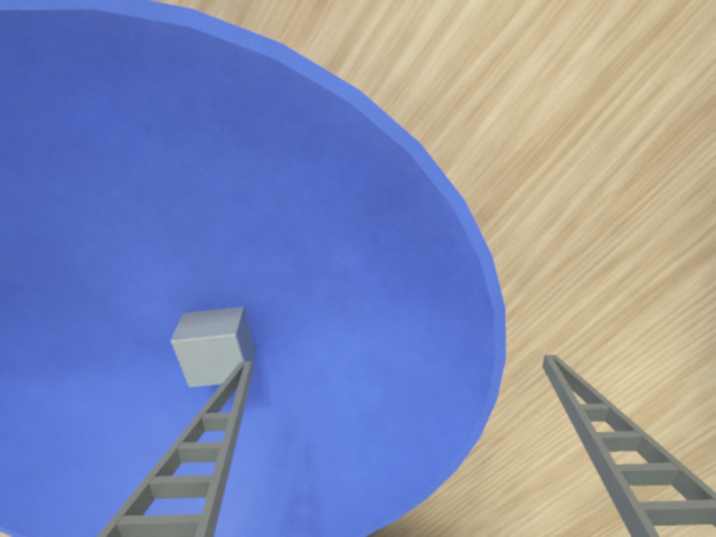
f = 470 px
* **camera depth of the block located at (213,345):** 16 cm
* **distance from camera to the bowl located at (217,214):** 15 cm
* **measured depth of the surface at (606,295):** 18 cm
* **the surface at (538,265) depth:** 17 cm
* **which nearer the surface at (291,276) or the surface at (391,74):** the surface at (391,74)
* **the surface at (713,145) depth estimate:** 15 cm
